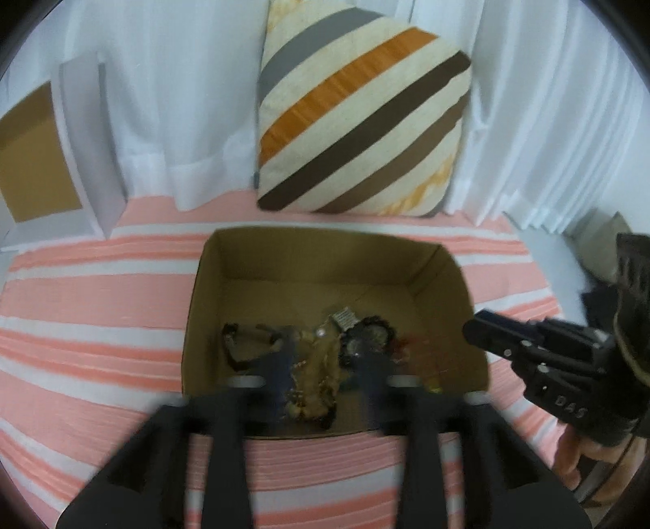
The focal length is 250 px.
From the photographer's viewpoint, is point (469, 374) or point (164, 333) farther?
point (164, 333)

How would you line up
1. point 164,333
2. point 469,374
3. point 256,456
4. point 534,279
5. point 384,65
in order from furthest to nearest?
point 534,279 → point 384,65 → point 164,333 → point 469,374 → point 256,456

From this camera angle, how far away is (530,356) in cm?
9.6

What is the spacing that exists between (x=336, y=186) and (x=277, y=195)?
0.321 feet

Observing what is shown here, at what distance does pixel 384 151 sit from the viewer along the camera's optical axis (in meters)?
0.357

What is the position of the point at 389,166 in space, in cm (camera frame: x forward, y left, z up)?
(37.7, -11.1, 16.8)

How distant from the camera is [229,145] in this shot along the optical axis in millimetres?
362

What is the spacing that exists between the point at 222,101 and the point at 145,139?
0.163 meters

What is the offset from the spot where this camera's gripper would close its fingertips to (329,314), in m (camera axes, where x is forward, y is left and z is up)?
(0.183, -0.009, -0.022)

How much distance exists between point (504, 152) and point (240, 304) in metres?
0.587

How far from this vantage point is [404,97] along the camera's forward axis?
31.1 cm

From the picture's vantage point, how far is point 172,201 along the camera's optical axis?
0.396 m

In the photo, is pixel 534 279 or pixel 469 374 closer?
pixel 469 374

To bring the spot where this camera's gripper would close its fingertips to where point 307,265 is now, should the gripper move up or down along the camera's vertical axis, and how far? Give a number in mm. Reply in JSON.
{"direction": "up", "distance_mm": 39}

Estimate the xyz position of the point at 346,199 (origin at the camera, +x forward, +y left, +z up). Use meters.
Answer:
(0.417, -0.042, 0.118)

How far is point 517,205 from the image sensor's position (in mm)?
600

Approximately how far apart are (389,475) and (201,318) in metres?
0.256

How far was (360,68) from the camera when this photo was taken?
10.77 inches

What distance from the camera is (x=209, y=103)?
279 millimetres

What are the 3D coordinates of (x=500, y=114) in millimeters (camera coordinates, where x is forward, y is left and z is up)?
(348, -371, 323)

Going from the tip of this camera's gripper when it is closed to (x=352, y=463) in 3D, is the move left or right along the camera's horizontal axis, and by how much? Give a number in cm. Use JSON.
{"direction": "right", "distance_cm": 3.2}

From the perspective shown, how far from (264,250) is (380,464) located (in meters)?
0.272

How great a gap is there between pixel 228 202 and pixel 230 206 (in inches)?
0.49

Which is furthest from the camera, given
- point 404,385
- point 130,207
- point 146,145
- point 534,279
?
point 534,279

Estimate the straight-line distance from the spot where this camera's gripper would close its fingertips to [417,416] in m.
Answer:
0.076

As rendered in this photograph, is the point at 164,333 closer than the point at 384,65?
Yes

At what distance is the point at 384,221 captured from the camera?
464mm
